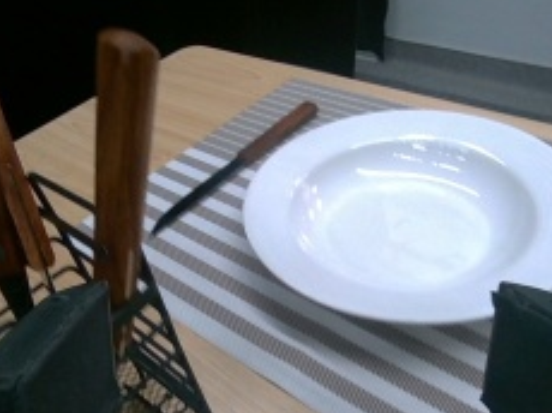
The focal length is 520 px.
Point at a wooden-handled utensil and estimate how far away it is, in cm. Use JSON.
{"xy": [128, 56], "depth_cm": 12.1}
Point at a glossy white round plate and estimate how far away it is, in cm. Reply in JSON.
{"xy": [414, 205], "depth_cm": 36.7}
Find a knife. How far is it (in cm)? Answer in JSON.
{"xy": [301, 114], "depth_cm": 47.3}
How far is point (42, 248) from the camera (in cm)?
21.8
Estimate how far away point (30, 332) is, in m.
0.076
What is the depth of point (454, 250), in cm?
33.1
